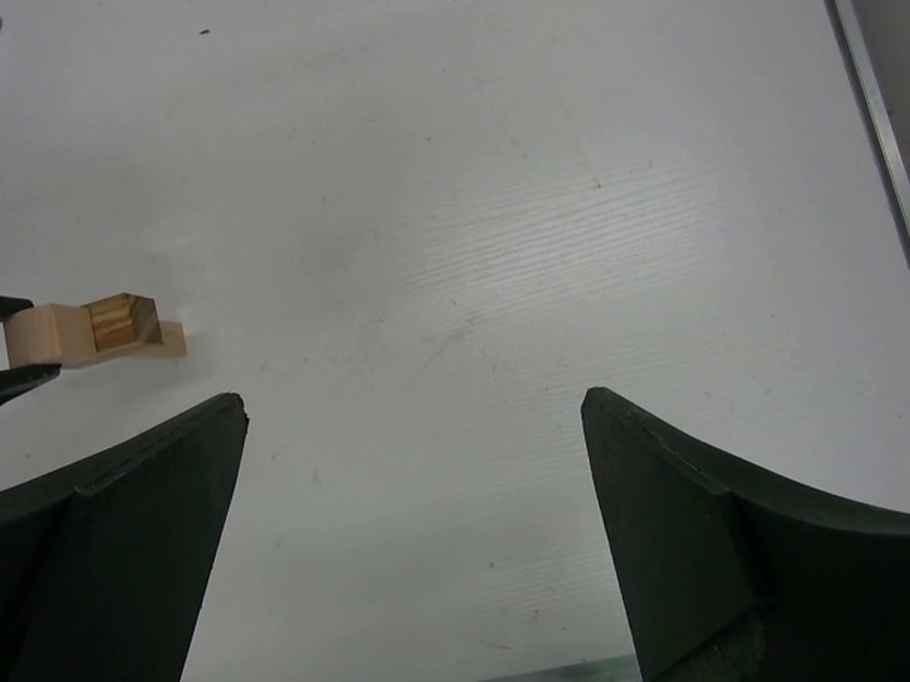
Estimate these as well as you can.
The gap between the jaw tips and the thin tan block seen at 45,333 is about 0.247 meters.
